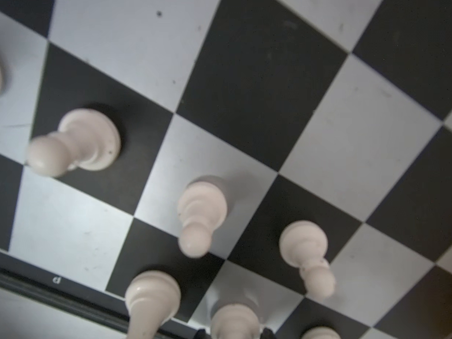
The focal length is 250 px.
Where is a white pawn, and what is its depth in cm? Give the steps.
Pixel: (83, 145)
Endpoints: (27, 148), (119, 134)
Span in pixels = sqrt((119 - 27)^2 + (148 - 134)^2) = 93 px
Physical span: about 2.2 cm
Depth = focal length * physical span / span in pixels = 250 * 2.2 / 93 = 5.9 cm
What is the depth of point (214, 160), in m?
0.076
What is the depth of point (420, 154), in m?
0.077
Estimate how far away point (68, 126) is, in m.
0.065
